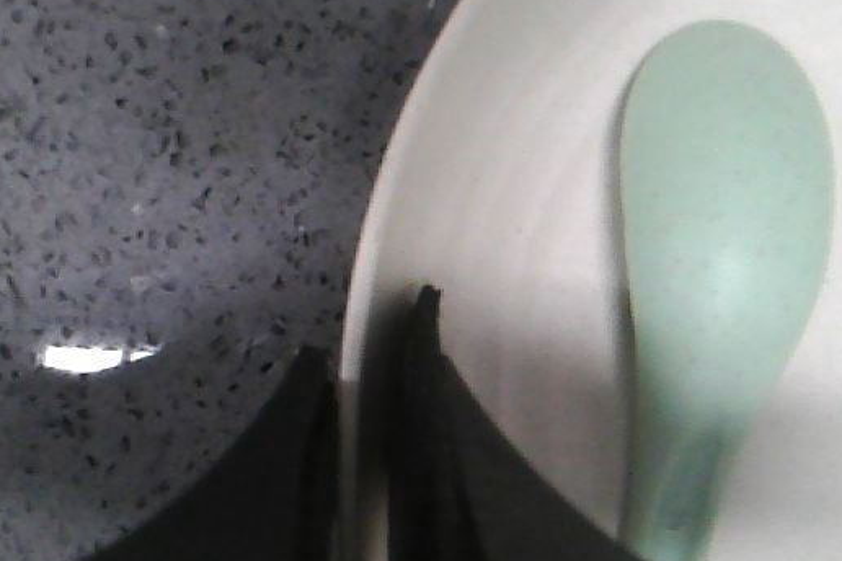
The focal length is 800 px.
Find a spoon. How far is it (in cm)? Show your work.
Location: (725, 134)
Edge pixels: (726, 22), (726, 480)
Apparent size = 480 - 22 = 458 px
True size ≈ 8.4 cm
Depth = focal length × true size / apparent size = 800 × 8.4 / 458 = 14.7 cm
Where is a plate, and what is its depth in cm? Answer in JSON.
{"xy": [493, 201], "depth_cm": 14.1}
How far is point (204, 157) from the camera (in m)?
0.137
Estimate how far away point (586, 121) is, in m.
0.145
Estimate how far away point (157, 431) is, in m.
0.136
